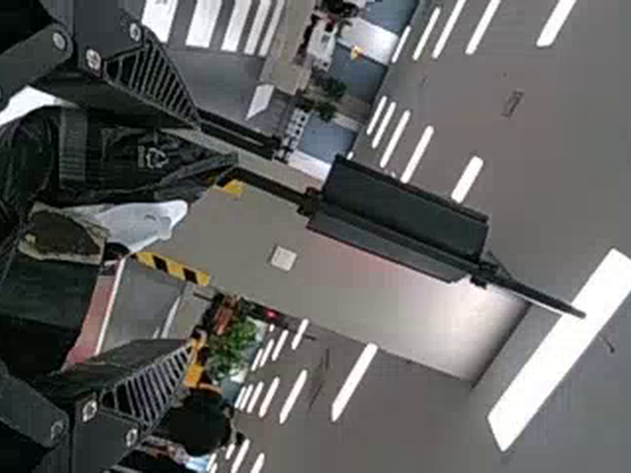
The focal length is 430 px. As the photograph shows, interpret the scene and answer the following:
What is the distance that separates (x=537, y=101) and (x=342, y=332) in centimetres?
247.4

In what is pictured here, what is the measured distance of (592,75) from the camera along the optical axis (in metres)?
2.763

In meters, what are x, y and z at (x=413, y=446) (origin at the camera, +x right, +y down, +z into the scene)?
(0.749, 1.604, 3.203)

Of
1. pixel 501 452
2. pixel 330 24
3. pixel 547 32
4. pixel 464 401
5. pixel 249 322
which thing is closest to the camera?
pixel 501 452

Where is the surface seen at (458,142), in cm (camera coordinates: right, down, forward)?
(163.0, -106.5, 473.6)

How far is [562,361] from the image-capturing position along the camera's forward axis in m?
2.087

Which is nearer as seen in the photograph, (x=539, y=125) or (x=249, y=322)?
(x=539, y=125)

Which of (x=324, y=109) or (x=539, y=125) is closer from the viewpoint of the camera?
(x=539, y=125)

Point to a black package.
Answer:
[111, 164]

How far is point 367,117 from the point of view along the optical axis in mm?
10369

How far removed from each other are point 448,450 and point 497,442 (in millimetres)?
517

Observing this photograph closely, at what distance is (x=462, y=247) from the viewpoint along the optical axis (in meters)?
1.695

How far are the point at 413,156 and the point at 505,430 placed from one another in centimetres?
463.4

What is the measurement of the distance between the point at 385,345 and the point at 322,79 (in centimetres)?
865.9

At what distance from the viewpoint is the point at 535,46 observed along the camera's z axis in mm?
3761

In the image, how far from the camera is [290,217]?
2342 millimetres

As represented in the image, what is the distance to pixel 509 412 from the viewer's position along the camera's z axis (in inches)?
91.77

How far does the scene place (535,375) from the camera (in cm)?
224.5
